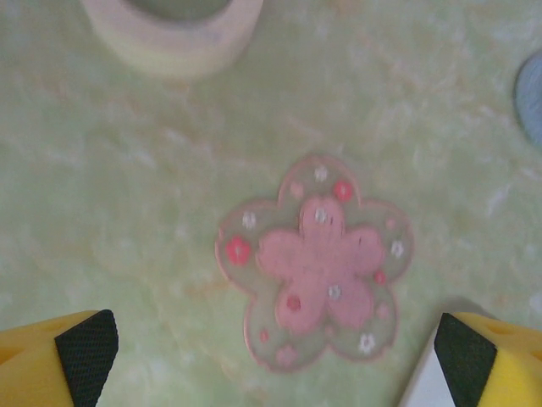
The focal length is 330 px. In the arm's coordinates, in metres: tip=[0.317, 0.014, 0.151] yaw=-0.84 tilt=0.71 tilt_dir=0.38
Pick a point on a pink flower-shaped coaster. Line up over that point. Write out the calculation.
Pink flower-shaped coaster: pixel (318, 264)
Going straight down, the gripper lands at: (218, 276)
Gap right in the picture ≈ 0.072 m
Gap up in the picture ≈ 0.008 m
Picture right, in the arm's axes = (cos(yaw), sin(yaw)) = (cos(-0.84), sin(-0.84)) = (0.667, -0.745)
Picture up, in the arm's axes = (-sin(yaw), cos(yaw)) = (0.745, 0.667)
Move = gap right · picture right + gap up · picture up = 0.072 · (0.667, -0.745) + 0.008 · (0.745, 0.667) = (0.054, -0.048) m
Target = tip + move = (0.317, 0.014) + (0.054, -0.048) = (0.371, -0.034) m
Length of the move = √(0.054² + (-0.048)²) = 0.072 m
Lined up before moving (within 0.02 m)? 0.072 ≥ 0.02, so no
